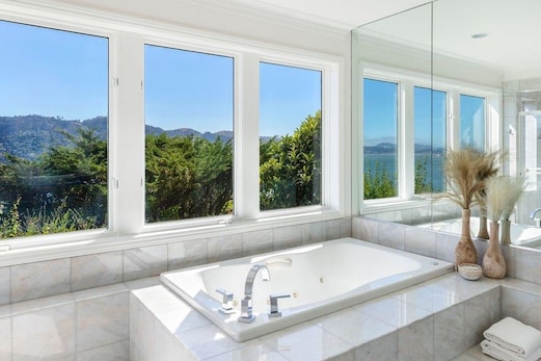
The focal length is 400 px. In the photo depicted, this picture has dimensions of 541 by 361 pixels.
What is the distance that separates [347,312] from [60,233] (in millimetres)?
1874

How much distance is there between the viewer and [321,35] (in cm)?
361

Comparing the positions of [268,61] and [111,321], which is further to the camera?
[268,61]

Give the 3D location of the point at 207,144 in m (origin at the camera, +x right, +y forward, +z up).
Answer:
(-0.49, 3.19, 0.28)

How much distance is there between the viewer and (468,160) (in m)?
2.79

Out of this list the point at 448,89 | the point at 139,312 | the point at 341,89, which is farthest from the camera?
the point at 341,89

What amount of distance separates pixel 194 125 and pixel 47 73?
999mm

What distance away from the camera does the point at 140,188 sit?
2867 mm

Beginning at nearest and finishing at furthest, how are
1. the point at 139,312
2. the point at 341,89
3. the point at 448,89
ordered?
the point at 139,312, the point at 448,89, the point at 341,89

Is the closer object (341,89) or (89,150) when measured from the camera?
(89,150)

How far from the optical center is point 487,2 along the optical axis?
277cm

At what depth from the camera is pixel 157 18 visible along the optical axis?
110 inches

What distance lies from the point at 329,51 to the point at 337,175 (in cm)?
114

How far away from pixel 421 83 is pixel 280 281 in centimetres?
199

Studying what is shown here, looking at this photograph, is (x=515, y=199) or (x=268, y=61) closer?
(x=515, y=199)

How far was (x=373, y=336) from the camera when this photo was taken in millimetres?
1831

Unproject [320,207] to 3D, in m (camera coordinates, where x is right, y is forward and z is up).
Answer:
(0.48, 3.82, -0.26)

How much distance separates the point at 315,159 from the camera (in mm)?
3840

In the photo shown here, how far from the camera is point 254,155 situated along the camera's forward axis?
3.37 m

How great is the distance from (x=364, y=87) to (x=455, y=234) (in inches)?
63.1

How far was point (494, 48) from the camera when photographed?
2781 millimetres

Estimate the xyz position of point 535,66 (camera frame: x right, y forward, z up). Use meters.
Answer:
(1.72, 2.53, 0.74)

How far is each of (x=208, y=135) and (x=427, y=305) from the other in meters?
2.00
